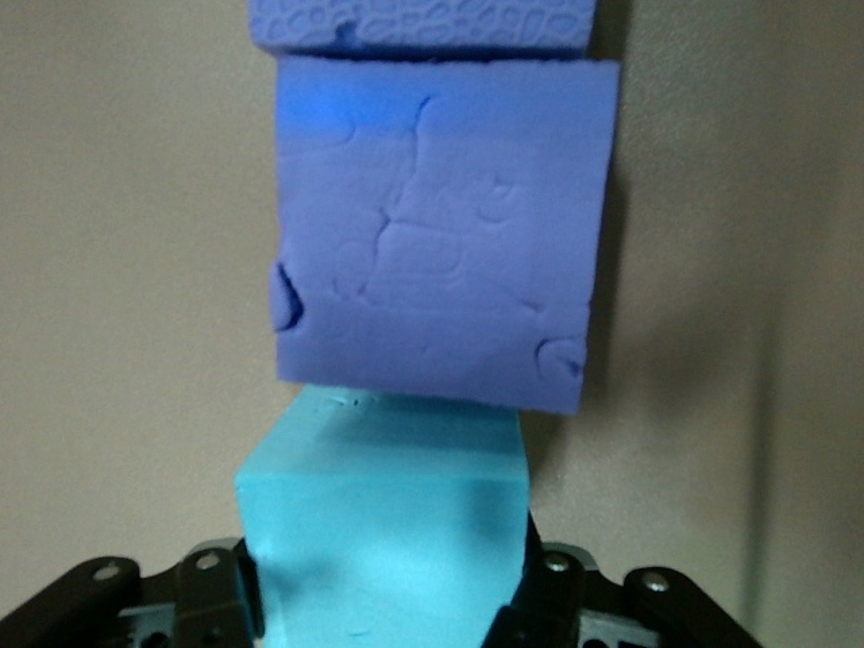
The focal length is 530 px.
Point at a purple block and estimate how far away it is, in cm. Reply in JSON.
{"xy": [442, 185], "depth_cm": 9.1}
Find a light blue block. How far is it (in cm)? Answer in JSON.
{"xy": [385, 502], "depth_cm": 10.3}
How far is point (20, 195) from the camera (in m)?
0.158
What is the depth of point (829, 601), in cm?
16.7
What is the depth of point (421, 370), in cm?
9.9
